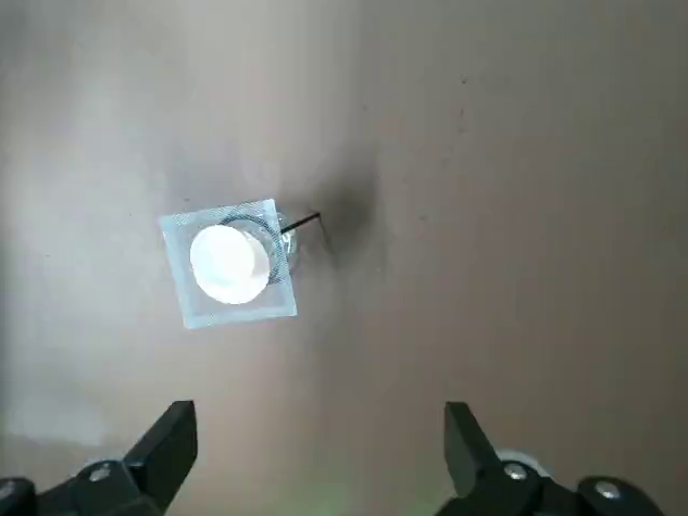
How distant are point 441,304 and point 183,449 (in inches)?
18.59

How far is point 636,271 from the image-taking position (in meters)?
0.527

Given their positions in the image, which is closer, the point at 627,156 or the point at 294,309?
the point at 294,309

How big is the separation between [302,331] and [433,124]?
0.326m

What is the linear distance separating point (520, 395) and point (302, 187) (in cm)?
41.3

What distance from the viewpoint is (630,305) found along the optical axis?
53.7 centimetres

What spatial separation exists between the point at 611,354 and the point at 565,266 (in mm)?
139

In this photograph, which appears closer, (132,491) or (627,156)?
(132,491)

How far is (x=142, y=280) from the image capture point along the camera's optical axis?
1.979ft

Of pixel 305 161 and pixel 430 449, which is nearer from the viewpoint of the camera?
pixel 305 161

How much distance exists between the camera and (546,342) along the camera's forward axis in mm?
559

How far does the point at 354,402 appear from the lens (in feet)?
1.995

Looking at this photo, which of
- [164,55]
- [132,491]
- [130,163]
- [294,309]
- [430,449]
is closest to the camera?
[132,491]

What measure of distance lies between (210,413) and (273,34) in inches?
21.20

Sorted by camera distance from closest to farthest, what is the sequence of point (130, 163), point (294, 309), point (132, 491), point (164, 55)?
point (132, 491)
point (294, 309)
point (164, 55)
point (130, 163)

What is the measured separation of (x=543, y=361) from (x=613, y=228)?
7.63 inches

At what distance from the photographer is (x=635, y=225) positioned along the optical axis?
1.693 ft

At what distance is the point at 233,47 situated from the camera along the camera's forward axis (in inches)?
20.61

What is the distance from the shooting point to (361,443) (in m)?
0.621

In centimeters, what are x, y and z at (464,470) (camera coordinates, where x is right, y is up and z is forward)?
(3.3, -5.8, 11.3)

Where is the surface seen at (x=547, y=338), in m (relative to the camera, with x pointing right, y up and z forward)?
(0.272, -0.108, 0.557)

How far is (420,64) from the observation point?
1.654 ft

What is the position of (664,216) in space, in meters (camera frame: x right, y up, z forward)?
(0.394, 0.051, 0.510)
